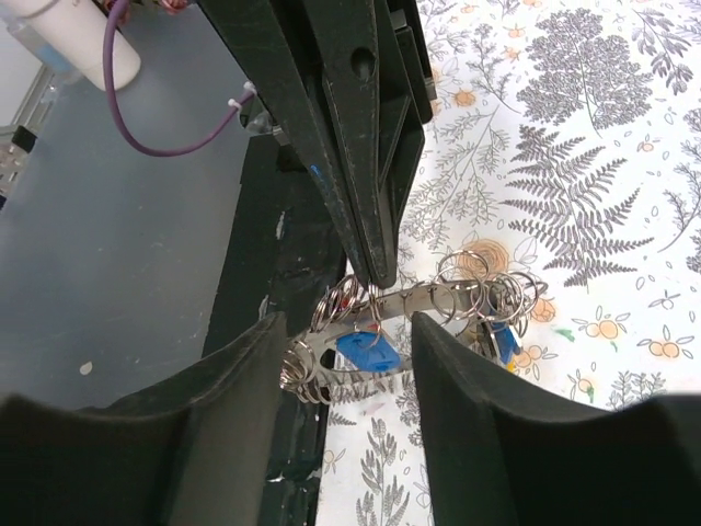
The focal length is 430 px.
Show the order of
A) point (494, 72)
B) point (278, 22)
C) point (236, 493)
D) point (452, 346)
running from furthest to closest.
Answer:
point (494, 72)
point (278, 22)
point (452, 346)
point (236, 493)

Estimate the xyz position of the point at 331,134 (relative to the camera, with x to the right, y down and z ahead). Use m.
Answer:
(-0.007, -0.047, 0.153)

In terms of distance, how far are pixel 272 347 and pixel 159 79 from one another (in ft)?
1.979

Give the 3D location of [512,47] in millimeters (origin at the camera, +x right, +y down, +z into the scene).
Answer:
(159, -218, 422)

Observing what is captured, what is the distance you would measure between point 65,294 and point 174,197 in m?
0.160

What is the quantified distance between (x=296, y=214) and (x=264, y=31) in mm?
283

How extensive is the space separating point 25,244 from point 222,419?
598mm

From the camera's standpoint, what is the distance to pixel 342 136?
0.147m

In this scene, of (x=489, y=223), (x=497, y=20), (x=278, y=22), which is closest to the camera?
(x=278, y=22)

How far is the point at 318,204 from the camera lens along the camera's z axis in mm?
414

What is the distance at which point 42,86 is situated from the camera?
692 millimetres

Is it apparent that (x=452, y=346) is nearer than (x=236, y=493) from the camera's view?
No

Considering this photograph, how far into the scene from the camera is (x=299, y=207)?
16.51 inches

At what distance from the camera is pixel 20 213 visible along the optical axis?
56.4 cm

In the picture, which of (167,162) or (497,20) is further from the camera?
(167,162)

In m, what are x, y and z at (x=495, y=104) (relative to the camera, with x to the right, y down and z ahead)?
(0.135, -0.152, 0.399)

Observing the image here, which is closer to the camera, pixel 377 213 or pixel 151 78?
pixel 377 213

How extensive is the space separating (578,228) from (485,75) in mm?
187

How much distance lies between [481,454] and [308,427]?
0.930 feet

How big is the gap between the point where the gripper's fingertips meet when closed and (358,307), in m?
0.028

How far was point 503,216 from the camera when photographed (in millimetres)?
350

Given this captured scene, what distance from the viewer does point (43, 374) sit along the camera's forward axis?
432 millimetres

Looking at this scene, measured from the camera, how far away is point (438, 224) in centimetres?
36.4

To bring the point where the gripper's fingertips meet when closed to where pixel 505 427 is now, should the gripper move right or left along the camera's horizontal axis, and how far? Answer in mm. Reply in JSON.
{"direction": "right", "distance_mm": 22}

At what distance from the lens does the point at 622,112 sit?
35.6 cm

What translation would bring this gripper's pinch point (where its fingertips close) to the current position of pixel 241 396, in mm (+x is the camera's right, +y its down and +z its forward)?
(-21, 7, -62)

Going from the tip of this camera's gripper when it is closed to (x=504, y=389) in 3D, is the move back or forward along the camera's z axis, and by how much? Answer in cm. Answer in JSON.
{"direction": "back", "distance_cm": 6.8}
